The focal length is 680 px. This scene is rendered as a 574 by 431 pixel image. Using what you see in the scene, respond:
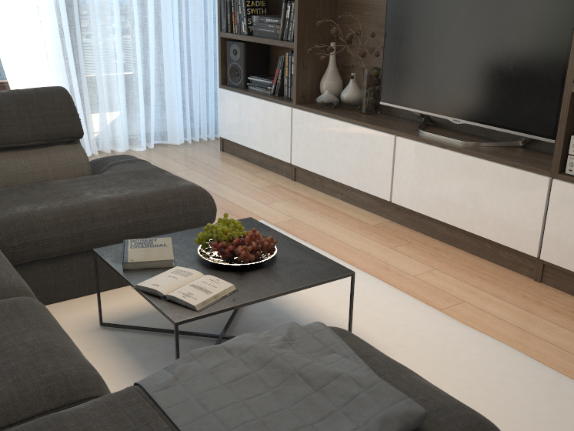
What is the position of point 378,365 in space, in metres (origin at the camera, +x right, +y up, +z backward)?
(0.23, -0.37, -1.68)

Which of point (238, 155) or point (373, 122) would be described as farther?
point (238, 155)

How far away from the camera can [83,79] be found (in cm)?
503

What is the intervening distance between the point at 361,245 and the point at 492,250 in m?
0.66

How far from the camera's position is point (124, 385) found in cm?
229

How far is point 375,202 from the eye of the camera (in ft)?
13.3

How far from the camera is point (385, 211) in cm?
401

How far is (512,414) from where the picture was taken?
85.5 inches

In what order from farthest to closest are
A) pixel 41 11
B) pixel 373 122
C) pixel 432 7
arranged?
pixel 41 11 > pixel 373 122 > pixel 432 7

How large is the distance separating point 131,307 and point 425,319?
1.22m

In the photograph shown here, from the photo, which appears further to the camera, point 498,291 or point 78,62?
point 78,62

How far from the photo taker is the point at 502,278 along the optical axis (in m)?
3.22

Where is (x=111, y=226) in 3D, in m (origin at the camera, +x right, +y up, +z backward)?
(-0.74, -0.05, -2.89)

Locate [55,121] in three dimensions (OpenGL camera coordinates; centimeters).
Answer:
(-114, 46, -339)

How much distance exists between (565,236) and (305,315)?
3.99ft

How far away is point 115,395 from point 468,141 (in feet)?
8.46

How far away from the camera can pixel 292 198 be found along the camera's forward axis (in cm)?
436

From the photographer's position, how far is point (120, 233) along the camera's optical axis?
9.58 ft

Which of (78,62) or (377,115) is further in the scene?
(78,62)

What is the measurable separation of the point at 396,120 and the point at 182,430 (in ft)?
9.87

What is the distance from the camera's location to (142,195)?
2999mm

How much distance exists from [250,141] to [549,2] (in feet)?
8.16

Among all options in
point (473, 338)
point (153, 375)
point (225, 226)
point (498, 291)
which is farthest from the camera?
point (498, 291)
